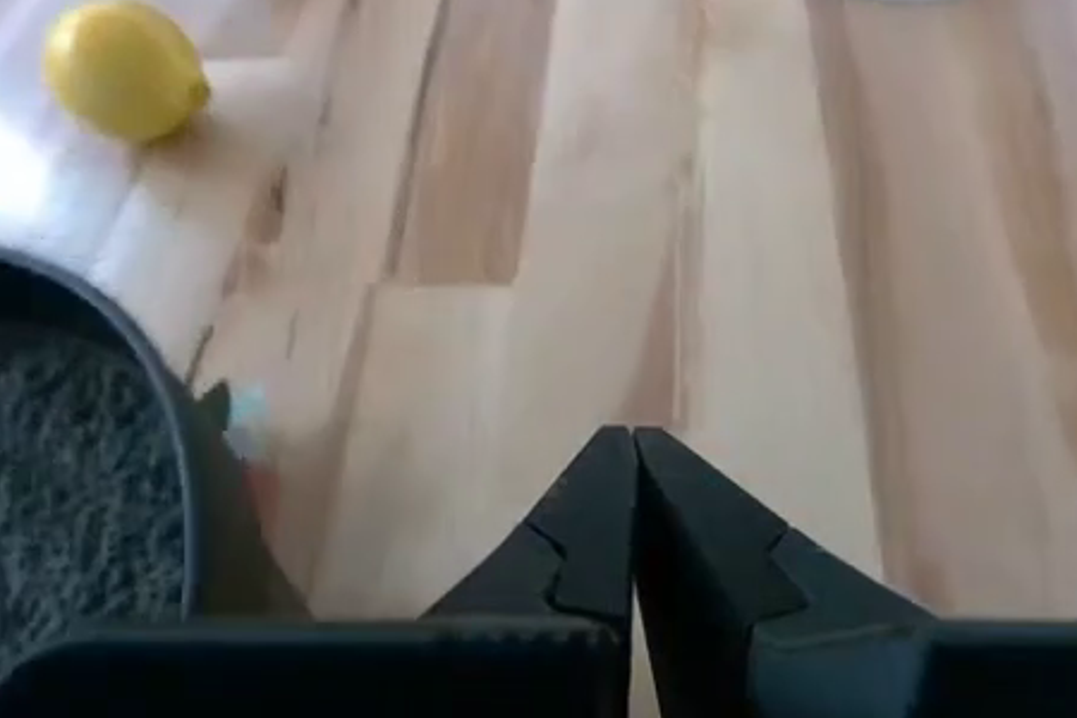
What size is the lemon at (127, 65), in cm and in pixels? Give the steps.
Physical size: about 4.3 cm
Edge pixels: (77, 116), (171, 22)
Apparent size = sqrt((171 - 77)^2 + (116 - 22)^2) = 133 px
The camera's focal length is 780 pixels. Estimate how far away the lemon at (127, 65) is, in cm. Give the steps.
Distance = focal length * physical size / apparent size = 780 * 4.3 / 133 = 25.2 cm
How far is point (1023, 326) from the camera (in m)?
0.19
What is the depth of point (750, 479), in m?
0.17
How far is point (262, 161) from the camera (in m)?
0.25
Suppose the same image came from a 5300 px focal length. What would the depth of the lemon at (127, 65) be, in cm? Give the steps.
Distance = focal length * physical size / apparent size = 5300 * 4.3 / 133 = 171.4 cm
